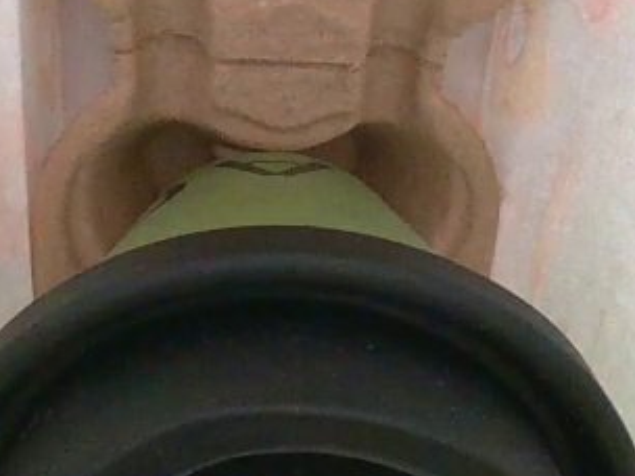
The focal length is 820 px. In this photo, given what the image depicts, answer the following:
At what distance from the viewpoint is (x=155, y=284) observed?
7.8cm

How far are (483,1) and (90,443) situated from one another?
0.141 metres

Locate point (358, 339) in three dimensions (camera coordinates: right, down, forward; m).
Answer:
(0.004, 0.010, 0.078)

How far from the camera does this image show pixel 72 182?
0.183 metres

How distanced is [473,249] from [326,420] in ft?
0.435

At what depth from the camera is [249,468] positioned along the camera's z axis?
7.0 centimetres

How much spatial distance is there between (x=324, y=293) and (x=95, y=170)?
0.117 m

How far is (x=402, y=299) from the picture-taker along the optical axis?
0.266ft

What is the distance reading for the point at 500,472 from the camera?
0.229ft

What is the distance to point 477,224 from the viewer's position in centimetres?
19.3

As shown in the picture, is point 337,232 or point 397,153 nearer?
point 337,232

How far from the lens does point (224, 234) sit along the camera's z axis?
0.271 feet

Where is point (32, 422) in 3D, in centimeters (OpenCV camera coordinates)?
(-2.9, 1.9, 8.2)

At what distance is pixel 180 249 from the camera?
81mm

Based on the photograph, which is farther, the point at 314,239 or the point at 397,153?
the point at 397,153

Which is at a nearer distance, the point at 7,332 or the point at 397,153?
the point at 7,332

